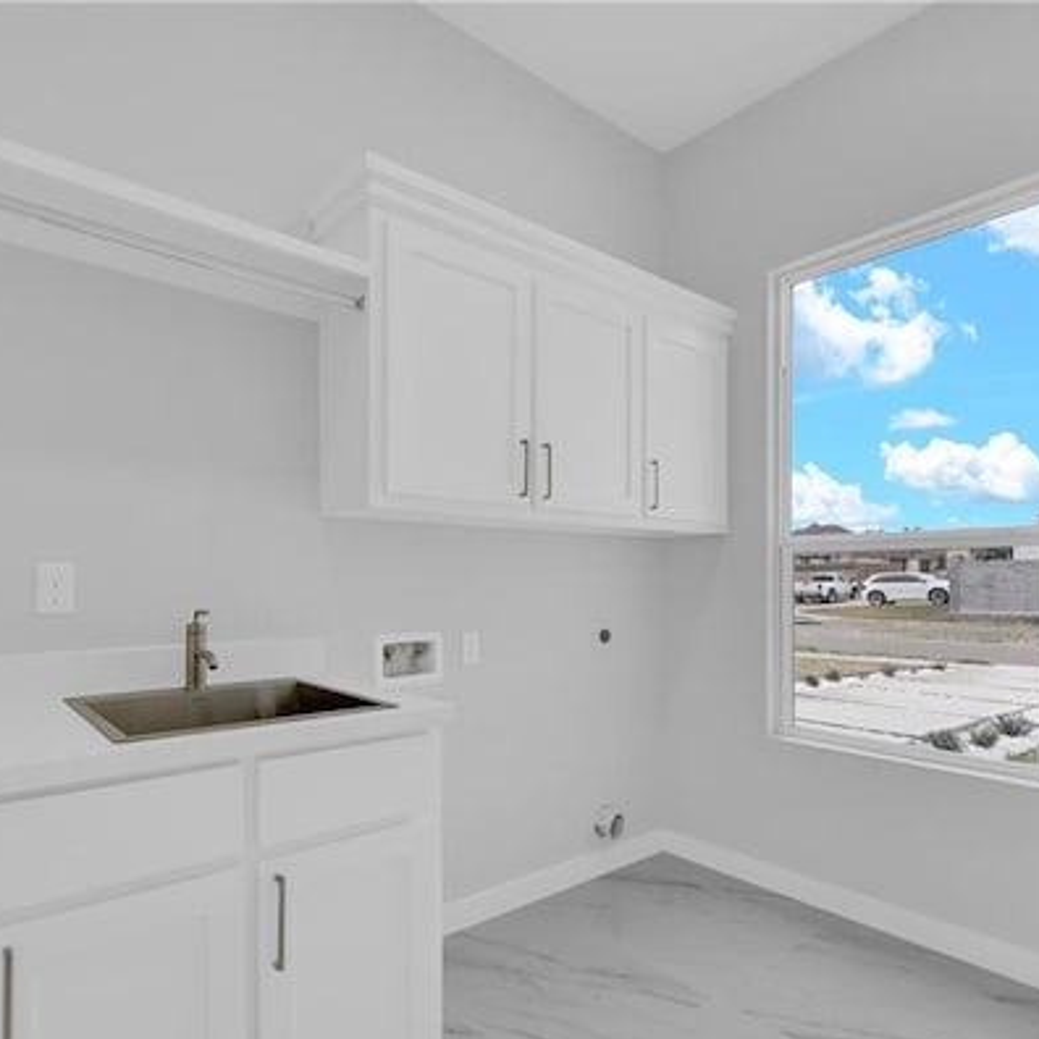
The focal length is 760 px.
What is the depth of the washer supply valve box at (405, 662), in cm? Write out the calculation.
Opposite edges: (376, 659), (442, 659)
True span ~ 21.2 cm
Span in the image = 442 - 376 = 66 px
Distance from the camera = focal length * true span / span in the image = 760 * 21.2 / 66 = 244.1 cm
